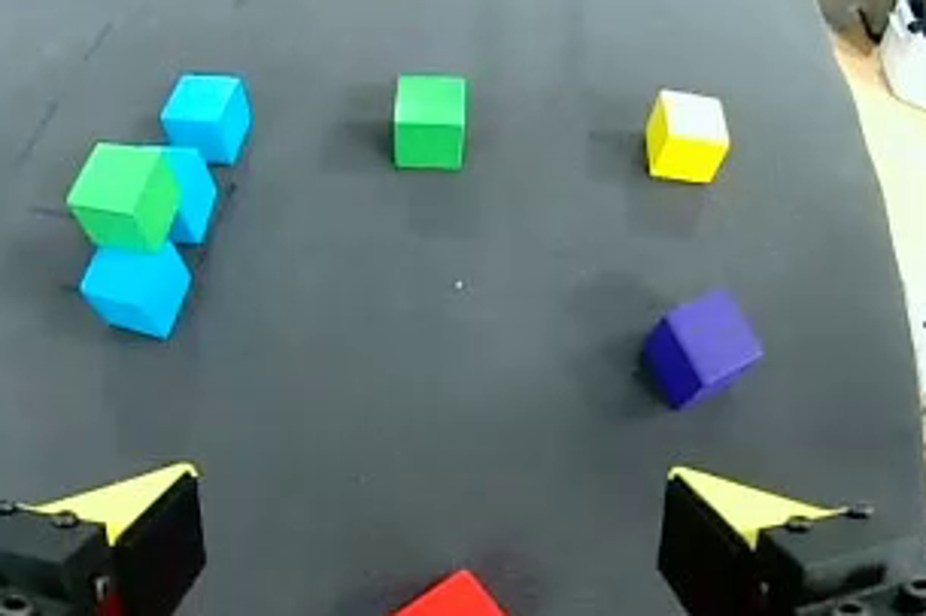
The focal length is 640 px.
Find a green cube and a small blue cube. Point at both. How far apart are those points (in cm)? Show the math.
Green cube: at (432, 101), depth ≈ 27.4 cm
Small blue cube: at (207, 110), depth ≈ 27.0 cm
Gap in the image plane ≈ 10.1 cm
Depth gap = 27.4 - 27.0 = 0.4 cm
Straight-line distance = sqrt(gap in the image plane^2 + depth gap^2) = sqrt(10.1^2 + 0.4^2) = 10.1 cm
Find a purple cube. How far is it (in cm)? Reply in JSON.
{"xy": [699, 350], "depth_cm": 21.0}
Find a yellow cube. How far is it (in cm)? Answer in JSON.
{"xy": [687, 138], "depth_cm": 26.5}
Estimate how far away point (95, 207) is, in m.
0.21
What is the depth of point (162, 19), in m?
0.35
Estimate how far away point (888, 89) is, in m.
1.47
